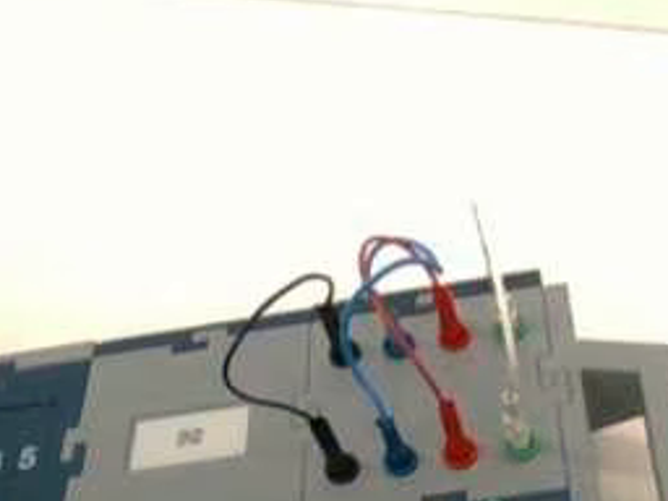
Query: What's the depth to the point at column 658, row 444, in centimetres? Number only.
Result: 38.7
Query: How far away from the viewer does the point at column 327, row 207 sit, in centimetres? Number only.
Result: 64.8
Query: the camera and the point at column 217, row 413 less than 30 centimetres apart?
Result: No
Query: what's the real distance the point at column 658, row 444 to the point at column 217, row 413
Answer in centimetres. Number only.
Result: 17.8
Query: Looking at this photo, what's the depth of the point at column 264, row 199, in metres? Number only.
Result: 0.668
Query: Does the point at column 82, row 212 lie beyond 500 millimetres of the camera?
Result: Yes
